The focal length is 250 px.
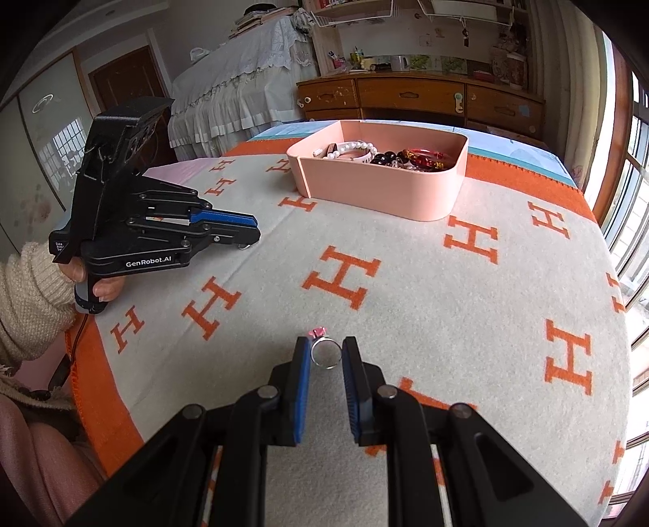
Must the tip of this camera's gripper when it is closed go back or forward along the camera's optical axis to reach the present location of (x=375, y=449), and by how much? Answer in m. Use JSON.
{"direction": "back", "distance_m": 0.030}

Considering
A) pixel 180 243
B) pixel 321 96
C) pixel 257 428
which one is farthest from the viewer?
pixel 321 96

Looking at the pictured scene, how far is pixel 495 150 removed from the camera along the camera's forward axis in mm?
280

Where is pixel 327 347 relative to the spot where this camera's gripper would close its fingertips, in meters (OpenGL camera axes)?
(0.000, 0.000, -0.001)

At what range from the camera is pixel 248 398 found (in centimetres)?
7.5

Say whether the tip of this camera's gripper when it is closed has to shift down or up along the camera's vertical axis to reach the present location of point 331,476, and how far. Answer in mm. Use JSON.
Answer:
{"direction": "down", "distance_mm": 60}

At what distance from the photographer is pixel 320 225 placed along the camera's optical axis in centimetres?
21.9

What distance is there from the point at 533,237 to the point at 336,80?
1.179 meters

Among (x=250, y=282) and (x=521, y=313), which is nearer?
(x=521, y=313)

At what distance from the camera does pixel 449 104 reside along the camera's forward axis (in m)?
0.737

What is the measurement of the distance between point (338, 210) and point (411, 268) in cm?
9.7

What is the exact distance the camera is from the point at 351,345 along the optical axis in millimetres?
114

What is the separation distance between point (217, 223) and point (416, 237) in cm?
15.9

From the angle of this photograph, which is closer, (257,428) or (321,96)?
(257,428)

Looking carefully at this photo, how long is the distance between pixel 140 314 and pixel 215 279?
9.7cm

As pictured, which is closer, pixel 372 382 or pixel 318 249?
pixel 372 382

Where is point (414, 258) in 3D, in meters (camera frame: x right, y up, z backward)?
(0.065, 0.015, -0.172)

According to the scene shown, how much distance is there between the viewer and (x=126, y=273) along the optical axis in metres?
0.123

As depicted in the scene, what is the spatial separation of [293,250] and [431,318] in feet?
0.398

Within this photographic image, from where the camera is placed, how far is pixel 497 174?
228mm

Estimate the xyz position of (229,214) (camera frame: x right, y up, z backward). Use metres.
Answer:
(-0.084, 0.056, -0.200)

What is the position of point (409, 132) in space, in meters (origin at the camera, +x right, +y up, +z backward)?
(0.102, 0.178, -0.250)

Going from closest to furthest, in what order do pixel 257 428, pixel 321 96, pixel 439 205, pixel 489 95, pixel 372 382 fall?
1. pixel 257 428
2. pixel 372 382
3. pixel 439 205
4. pixel 489 95
5. pixel 321 96

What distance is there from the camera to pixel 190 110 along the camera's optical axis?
1.439 m

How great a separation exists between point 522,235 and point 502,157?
19.7 centimetres

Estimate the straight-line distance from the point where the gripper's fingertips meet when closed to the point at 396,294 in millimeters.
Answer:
58

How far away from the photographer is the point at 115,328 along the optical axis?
192 mm
